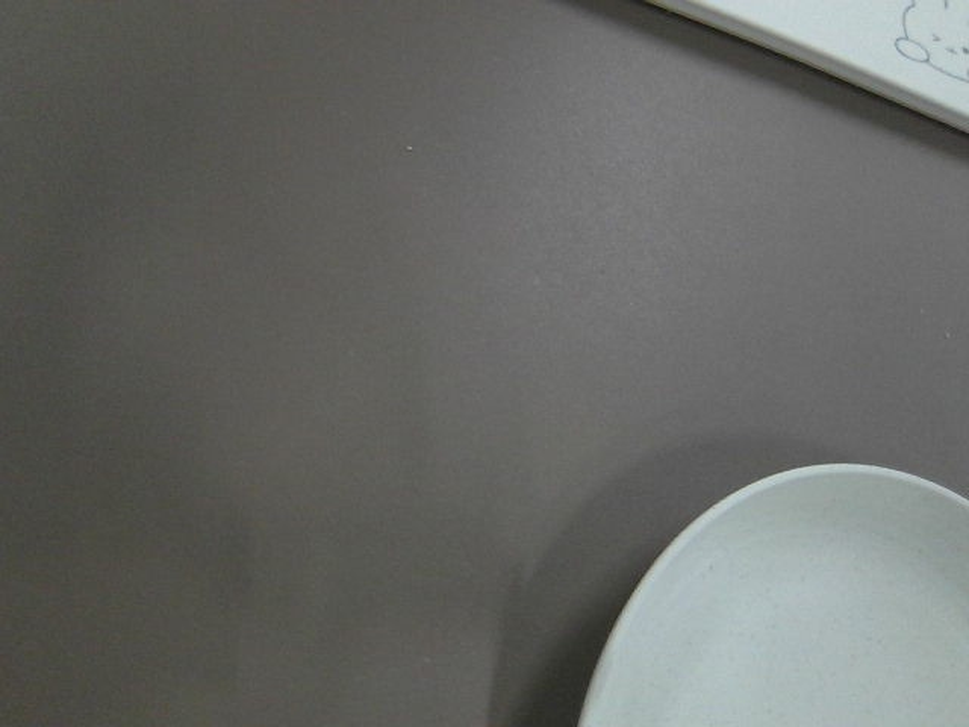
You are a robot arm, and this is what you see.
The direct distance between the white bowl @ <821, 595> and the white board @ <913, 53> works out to 24.6 cm.
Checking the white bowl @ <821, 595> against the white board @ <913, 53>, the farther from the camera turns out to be the white board.
